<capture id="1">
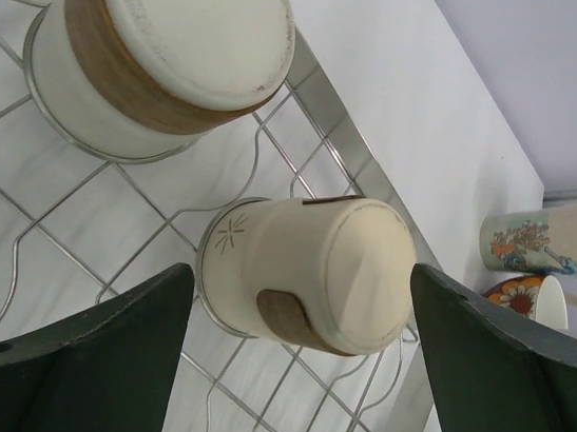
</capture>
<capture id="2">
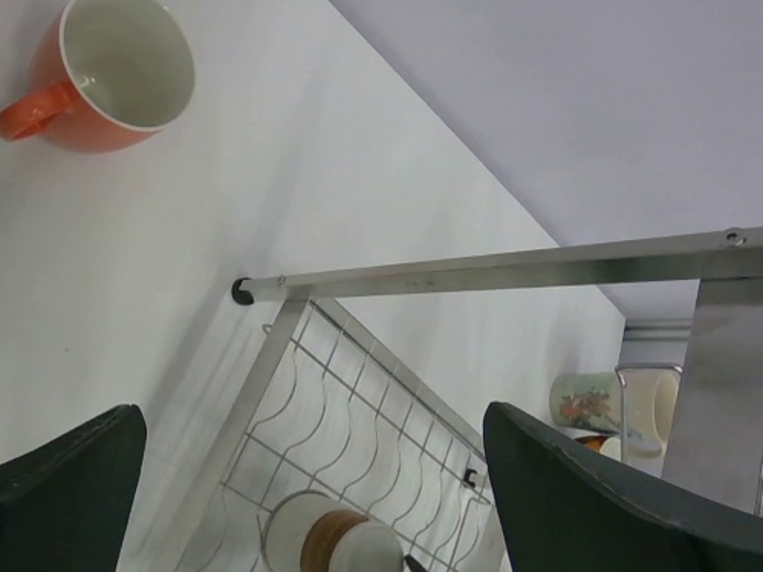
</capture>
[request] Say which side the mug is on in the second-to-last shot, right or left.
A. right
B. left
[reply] A. right
